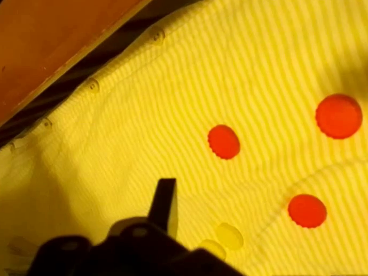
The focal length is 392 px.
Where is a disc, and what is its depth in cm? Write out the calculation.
Pixel: (307, 211)
Edges: (289, 202), (325, 220)
Size in the image = √((325 − 289)² + (220 − 202)²) = 40 px
Physical size ≈ 3.2 cm
Distance from the camera = focal length × physical size ÷ size in the image = 392 × 3.2 ÷ 40 = 31.4 cm
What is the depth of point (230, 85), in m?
0.322
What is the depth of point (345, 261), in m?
0.331
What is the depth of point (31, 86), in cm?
32.5
